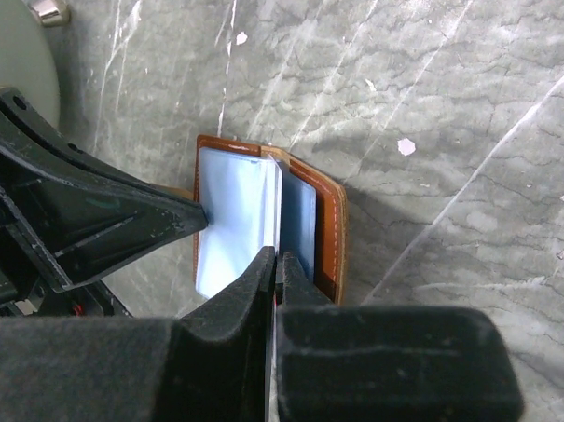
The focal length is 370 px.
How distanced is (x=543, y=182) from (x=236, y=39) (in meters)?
0.163

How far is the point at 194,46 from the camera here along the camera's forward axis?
227 millimetres

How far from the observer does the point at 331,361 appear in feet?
0.101

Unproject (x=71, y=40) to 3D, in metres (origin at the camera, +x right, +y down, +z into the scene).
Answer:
(-0.203, -0.165, 0.356)

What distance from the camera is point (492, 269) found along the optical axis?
12.8 centimetres

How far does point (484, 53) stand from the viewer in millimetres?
120

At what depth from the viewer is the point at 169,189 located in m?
0.250

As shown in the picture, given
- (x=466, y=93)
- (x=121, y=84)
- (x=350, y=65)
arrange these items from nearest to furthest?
(x=466, y=93) < (x=350, y=65) < (x=121, y=84)

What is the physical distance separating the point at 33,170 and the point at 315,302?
0.501 ft

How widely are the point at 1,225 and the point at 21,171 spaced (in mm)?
27

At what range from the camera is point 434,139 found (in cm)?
13.6

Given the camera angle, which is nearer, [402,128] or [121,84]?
[402,128]

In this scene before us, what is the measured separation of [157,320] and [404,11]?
5.73 inches

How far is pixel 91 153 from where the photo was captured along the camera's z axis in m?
0.364

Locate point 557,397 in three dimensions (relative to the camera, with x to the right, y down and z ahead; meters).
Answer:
(0.093, 0.063, 0.120)

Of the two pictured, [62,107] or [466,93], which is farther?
[62,107]

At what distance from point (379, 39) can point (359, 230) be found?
0.263 ft

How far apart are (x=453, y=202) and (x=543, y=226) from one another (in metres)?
0.029

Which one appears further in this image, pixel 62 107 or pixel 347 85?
pixel 62 107

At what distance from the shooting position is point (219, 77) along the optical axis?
0.215 meters

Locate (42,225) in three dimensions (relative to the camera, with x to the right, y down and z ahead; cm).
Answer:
(-12.1, 0.8, 18.7)

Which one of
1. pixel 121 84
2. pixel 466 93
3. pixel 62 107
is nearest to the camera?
pixel 466 93

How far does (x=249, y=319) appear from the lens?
78mm
